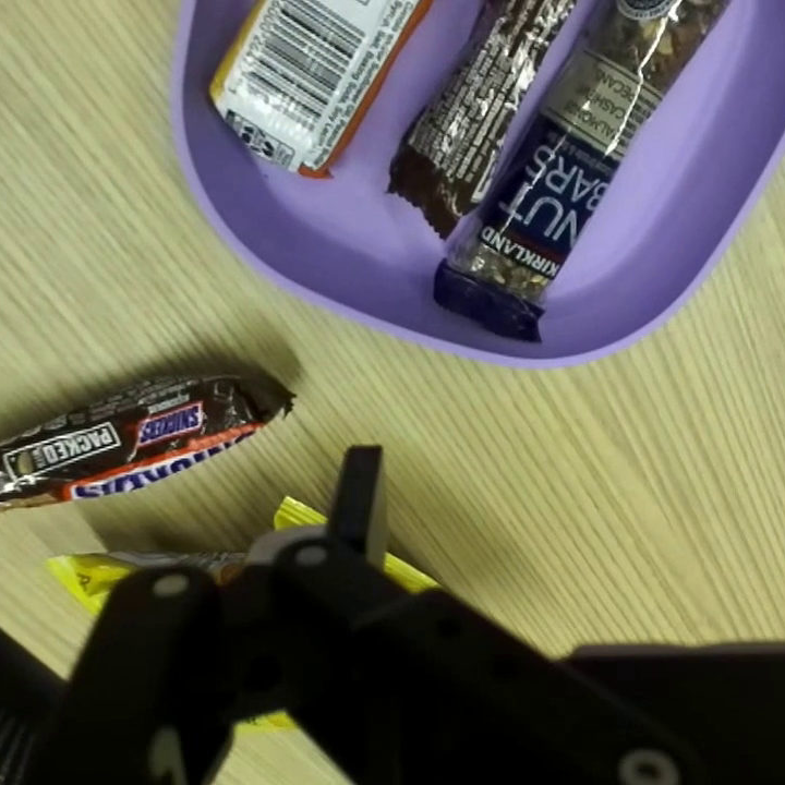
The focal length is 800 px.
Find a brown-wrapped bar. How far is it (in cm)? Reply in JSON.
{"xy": [474, 109], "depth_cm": 23.3}
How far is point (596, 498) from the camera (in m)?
0.348
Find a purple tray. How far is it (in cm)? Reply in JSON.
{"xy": [357, 257], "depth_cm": 27.9}
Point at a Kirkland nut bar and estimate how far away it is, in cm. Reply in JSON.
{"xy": [545, 196], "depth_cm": 25.7}
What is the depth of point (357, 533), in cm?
12.3
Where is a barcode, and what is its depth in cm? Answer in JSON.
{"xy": [312, 82], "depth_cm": 22.9}
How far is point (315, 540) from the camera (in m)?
0.117
